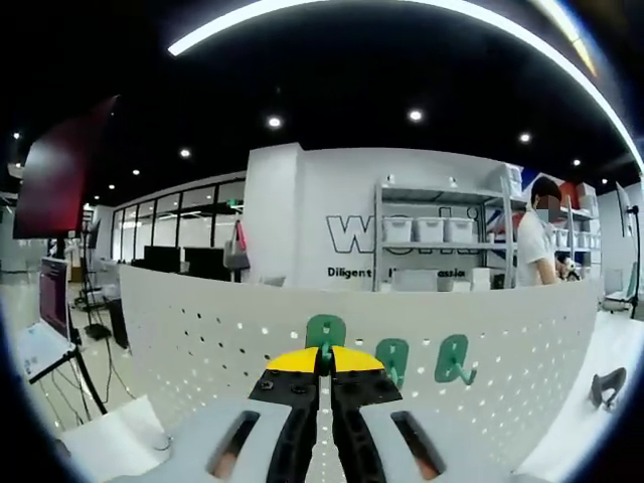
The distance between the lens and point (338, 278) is 2.54 meters.
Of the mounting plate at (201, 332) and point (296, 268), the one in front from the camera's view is the mounting plate at (201, 332).
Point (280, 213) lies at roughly 2.46 meters from the camera.
